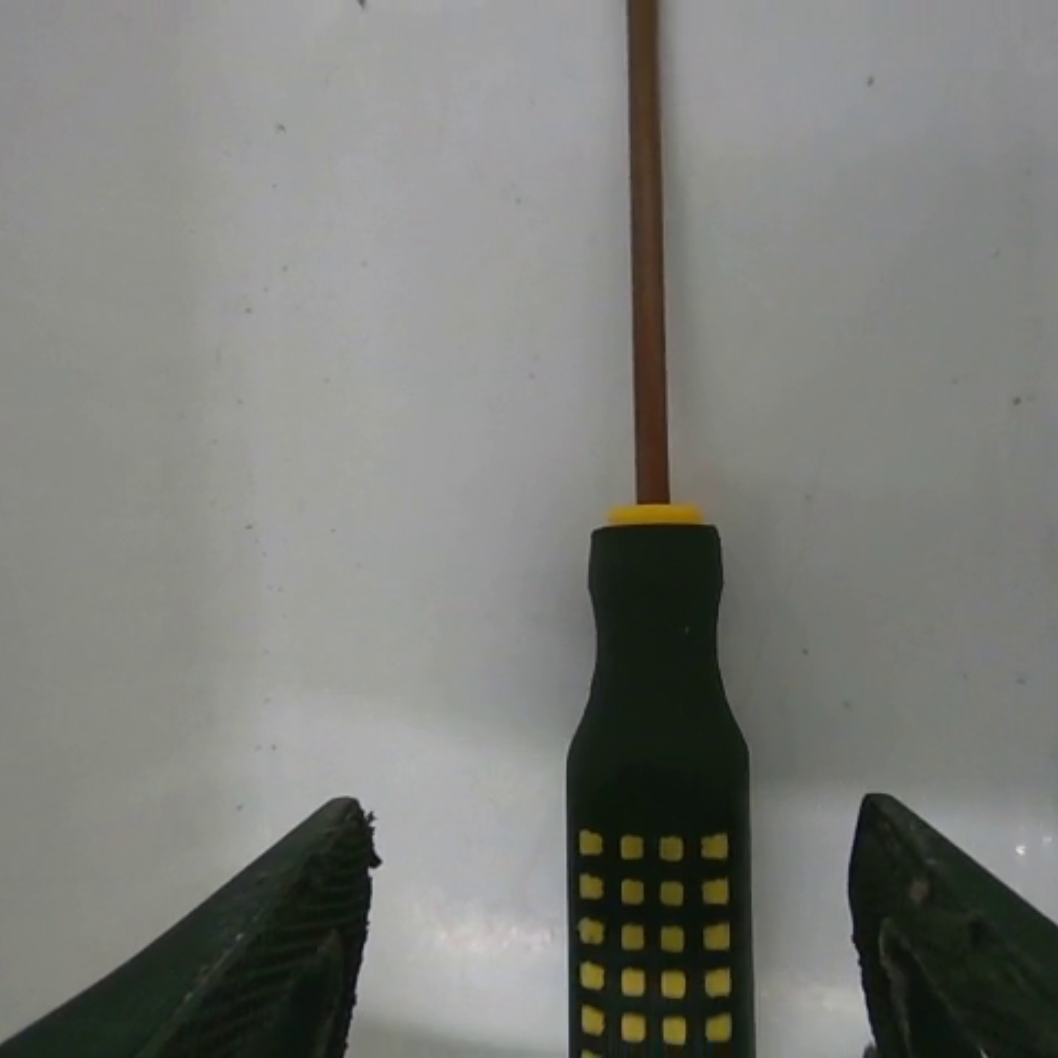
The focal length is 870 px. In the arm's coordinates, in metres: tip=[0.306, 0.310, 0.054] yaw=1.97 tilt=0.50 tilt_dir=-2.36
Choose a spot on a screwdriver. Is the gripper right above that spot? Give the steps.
Screwdriver: at (660, 759)
Spot straight below the gripper: (634, 804)
Gap right in the picture ≈ 0.004 m
Gap up in the picture ≈ 0.006 m
Picture right, in the arm's axes = (cos(yaw), sin(yaw)) = (cos(1.97), sin(1.97)) = (-0.389, 0.921)
Picture up, in the arm's axes = (-sin(yaw), cos(yaw)) = (-0.921, -0.389)
Move = gap right * picture right + gap up * picture up = 0.004 * (-0.389, 0.921) + 0.006 * (-0.921, -0.389) = (-0.007, 0.001) m
Target = tip + move = (0.306, 0.310) + (-0.007, 0.001) = (0.299, 0.311) m
Distance to move = sqrt((-0.007)^2 + 0.001^2) = 0.007 m
Lined up (within 0.02 m)? 0.007 < 0.02, so yes
